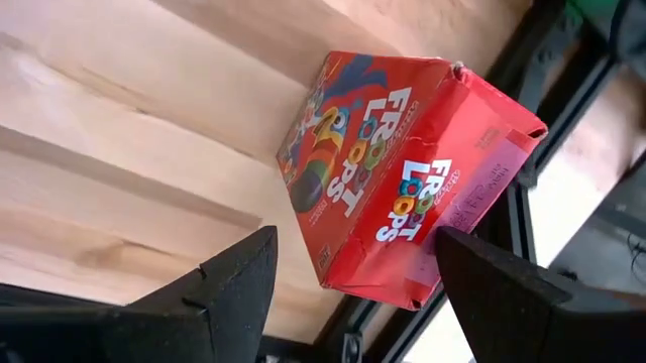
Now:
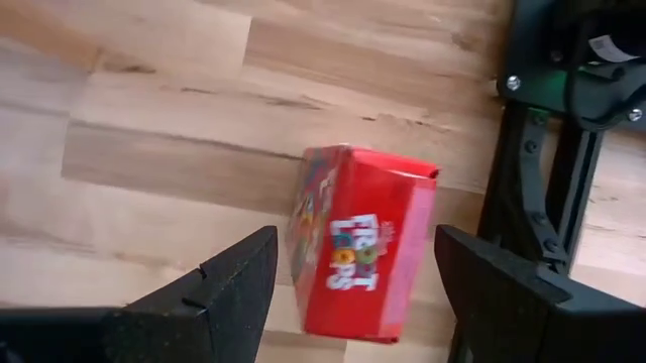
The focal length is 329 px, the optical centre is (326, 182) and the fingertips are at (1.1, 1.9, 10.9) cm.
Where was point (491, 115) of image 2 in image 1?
[515, 8]
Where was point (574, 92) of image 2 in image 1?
[628, 11]
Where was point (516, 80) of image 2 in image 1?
out of view
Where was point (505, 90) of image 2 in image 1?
out of view
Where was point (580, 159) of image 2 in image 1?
[587, 85]
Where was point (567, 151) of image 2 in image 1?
[576, 73]
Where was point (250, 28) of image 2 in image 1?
out of view
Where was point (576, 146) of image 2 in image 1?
[588, 70]
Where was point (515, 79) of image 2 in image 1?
out of view
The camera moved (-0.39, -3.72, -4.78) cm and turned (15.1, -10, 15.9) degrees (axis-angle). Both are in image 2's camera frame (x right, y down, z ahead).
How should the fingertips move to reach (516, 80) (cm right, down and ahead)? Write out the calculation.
Same point in image 1: out of view, so can't triangulate
Depth ≈ 22.9 cm
Right of the camera = (x - centre x) · depth / focal length = (516 - 326) · 22.9 / 329 = 13.2 cm
Down from the camera = (y - centre y) · depth / focal length = (80 - 182) · 22.9 / 329 = -7.1 cm
Offset = (right, down, depth) - fingertips = (13.2, -7.1, 22.9) - (1.1, 1.9, 10.9) = (12.1, -9.0, 12.0) cm
Would the fingertips close on that exact spot? no
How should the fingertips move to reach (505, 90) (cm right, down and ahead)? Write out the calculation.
Same point in image 1: out of view, so can't triangulate
Depth ≈ 23.0 cm
Right of the camera = (x - centre x) · depth / focal length = (505 - 326) · 23.0 / 329 = 12.5 cm
Down from the camera = (y - centre y) · depth / focal length = (90 - 182) · 23.0 / 329 = -6.4 cm
Offset = (right, down, depth) - fingertips = (12.5, -6.4, 23.0) - (1.1, 1.9, 10.9) = (11.4, -8.3, 12.1) cm
Would the fingertips close on that exact spot? no
